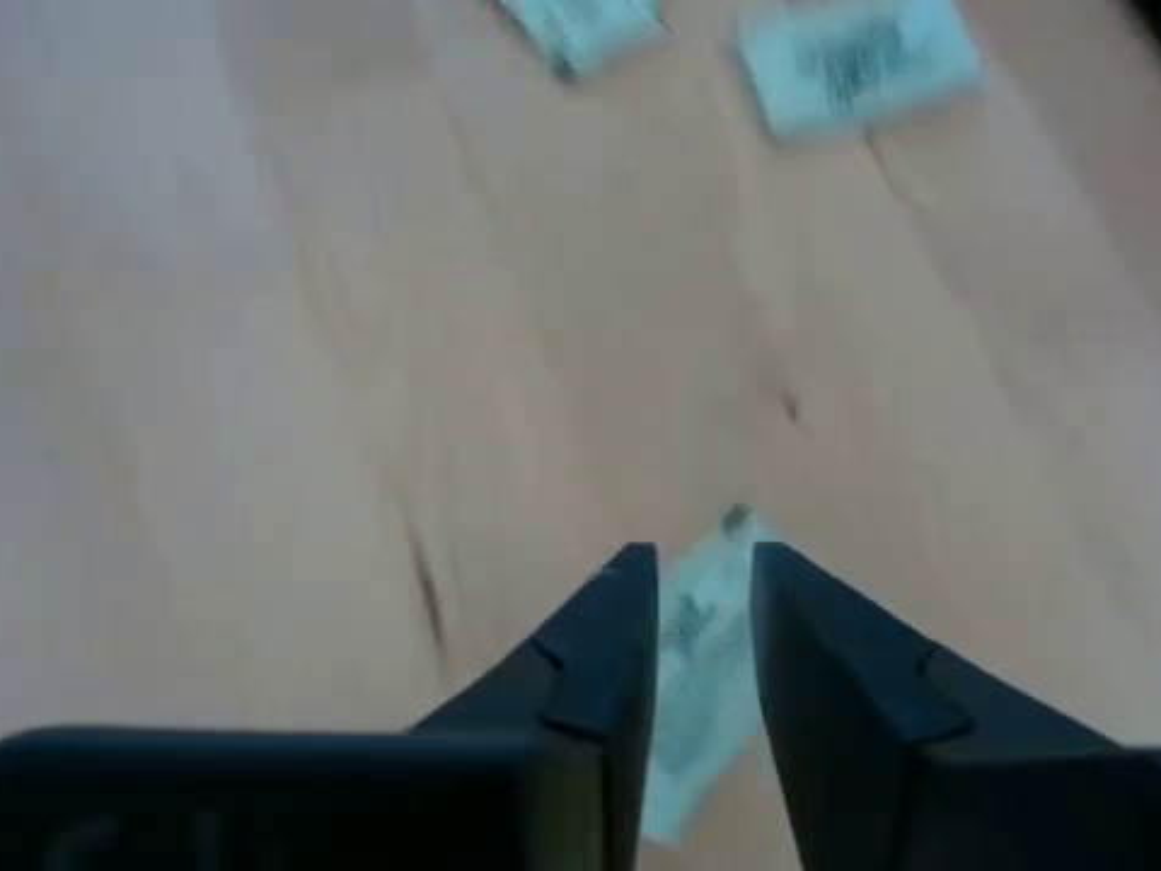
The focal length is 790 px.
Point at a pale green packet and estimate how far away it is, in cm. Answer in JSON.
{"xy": [697, 666], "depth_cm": 15.9}
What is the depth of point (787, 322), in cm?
18.2
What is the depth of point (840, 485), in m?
0.173
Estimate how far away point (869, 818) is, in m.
0.065
